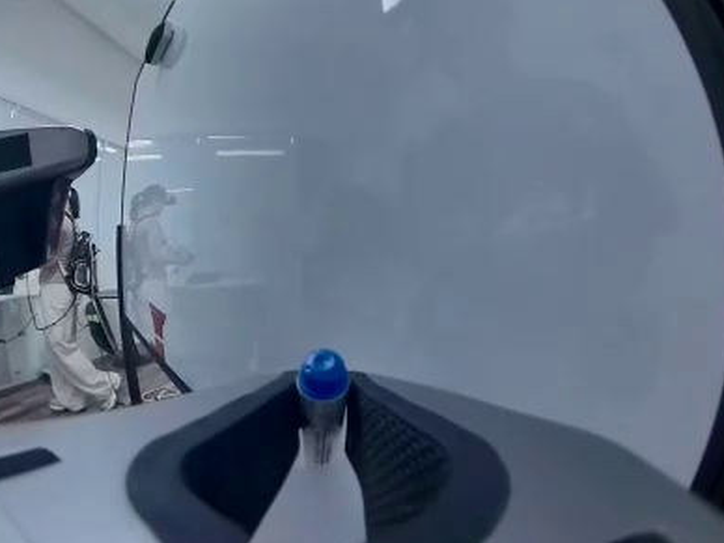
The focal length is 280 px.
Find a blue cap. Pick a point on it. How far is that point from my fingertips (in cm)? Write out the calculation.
Where the fingertips would meet: at (306, 367), depth ≈ 10.7 cm
Blue cap: at (321, 374), depth ≈ 9.3 cm
Ahead = object depth − fingertip depth = 9.3 − 10.7 = -1.4 cm
Right of the fingertips ≈ 0.6 cm
Down from the fingertips ≈ -0.4 cm
Straight-line distance = √(ahead² + right² + down²) = √((-1.4)² + 0.6² + (-0.4)²) = 1.6 cm
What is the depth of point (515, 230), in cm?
9.9
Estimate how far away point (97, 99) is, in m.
2.344
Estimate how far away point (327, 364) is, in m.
0.095
